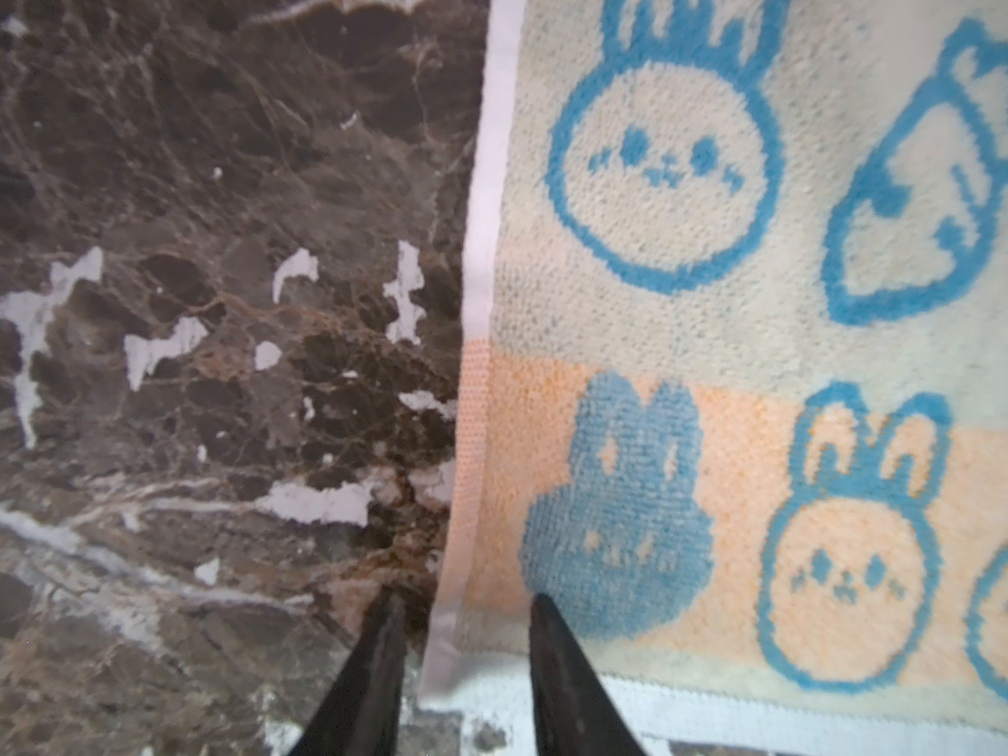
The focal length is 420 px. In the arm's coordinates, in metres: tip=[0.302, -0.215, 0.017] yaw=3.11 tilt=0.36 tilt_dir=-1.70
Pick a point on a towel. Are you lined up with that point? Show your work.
Towel: at (772, 392)
Where the gripper would land: (459, 599)
Offset right in the image ≈ 0.071 m
Offset up in the image ≈ 0.046 m
Image right, in the arm's axes = (cos(yaw), sin(yaw)) = (cos(3.11), sin(3.11)) = (-1.000, 0.032)
Image up, in the arm's axes = (-sin(yaw), cos(yaw)) = (-0.032, -1.000)
Move = offset right × image right + offset up × image up = 0.071 × (-1.000, 0.032) + 0.046 × (-0.032, -1.000) = (-0.072, -0.044) m
Target = tip + move = (0.302, -0.215) + (-0.072, -0.044) = (0.230, -0.259) m
Distance to move = √((-0.072)² + (-0.044)²) = 0.084 m
Lined up (within 0.02 m)? 0.084 ≥ 0.02, so no
